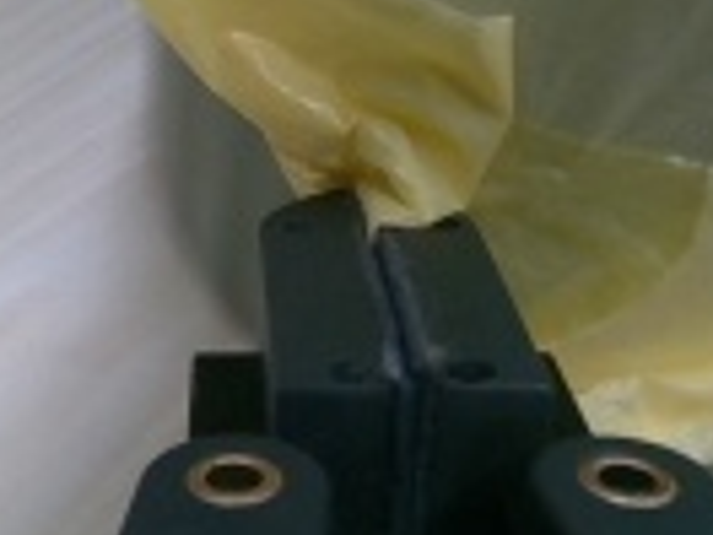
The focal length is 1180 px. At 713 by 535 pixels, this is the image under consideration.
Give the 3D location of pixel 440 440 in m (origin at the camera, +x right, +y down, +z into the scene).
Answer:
(0.005, 0.012, 0.082)

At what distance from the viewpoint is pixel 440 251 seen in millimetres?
106

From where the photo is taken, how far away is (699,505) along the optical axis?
73 mm

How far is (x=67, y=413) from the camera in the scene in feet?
0.638

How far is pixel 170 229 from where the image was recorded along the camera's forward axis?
0.219 m

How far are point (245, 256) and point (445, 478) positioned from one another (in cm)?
14.1

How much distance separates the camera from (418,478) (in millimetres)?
84

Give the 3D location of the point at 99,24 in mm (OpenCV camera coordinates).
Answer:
(-55, -52, 245)

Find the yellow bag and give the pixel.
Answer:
(407, 94)

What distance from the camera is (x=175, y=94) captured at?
239 millimetres

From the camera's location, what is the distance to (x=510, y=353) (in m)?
0.086

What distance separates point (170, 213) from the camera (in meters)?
0.221
